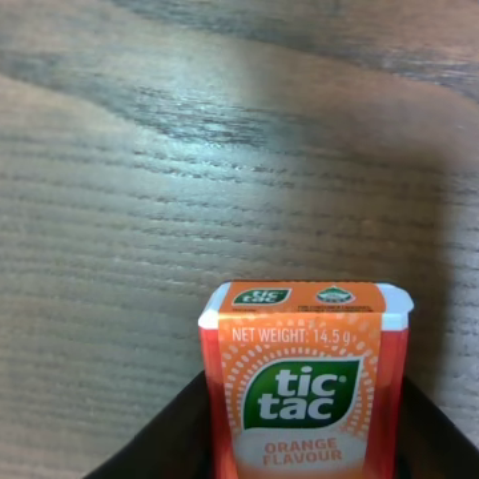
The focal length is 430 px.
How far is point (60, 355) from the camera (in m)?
0.094
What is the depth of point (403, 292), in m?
0.085
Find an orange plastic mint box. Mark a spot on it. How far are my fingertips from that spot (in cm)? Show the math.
Where the fingertips would meet: pixel (296, 400), depth ≈ 9.6 cm
Orange plastic mint box: pixel (302, 339), depth ≈ 7.3 cm
Forward = object depth - fingertip depth = 7.3 - 9.6 = -2.3 cm
Right of the fingertips ≈ 0.1 cm
Down from the fingertips ≈ -1.9 cm
Distance = √(forward² + right² + down²) = √((-2.3)² + 0.1² + (-1.9)²) = 3.0 cm
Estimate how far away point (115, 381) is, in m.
0.096
